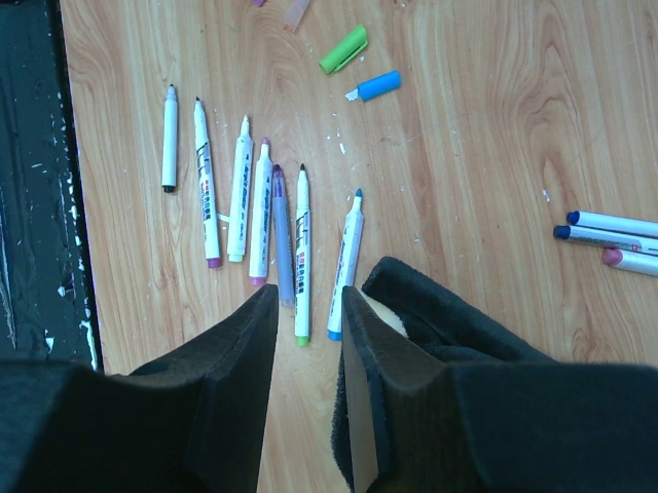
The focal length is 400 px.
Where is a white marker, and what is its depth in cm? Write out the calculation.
Pixel: (236, 247)
Edges: (235, 261), (245, 116)
Apparent size = √((245 − 235)² + (261 − 116)²) = 145 px
Physical size ≈ 11.1 cm
Distance = focal length × physical size ÷ apparent size = 400 × 11.1 ÷ 145 = 30.6 cm
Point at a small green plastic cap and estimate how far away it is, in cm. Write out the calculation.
Pixel: (355, 41)
Edges: (323, 71), (365, 32)
Apparent size = √((365 − 323)² + (71 − 32)²) = 57 px
Physical size ≈ 4.2 cm
Distance = focal length × physical size ÷ apparent size = 400 × 4.2 ÷ 57 = 29.5 cm
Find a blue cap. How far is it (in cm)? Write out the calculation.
Pixel: (373, 87)
Edges: (359, 93), (400, 77)
Apparent size = √((400 − 359)² + (93 − 77)²) = 44 px
Physical size ≈ 3.2 cm
Distance = focal length × physical size ÷ apparent size = 400 × 3.2 ÷ 44 = 29.1 cm
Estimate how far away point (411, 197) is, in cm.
29.6
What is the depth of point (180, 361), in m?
0.078
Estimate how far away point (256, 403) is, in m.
0.106
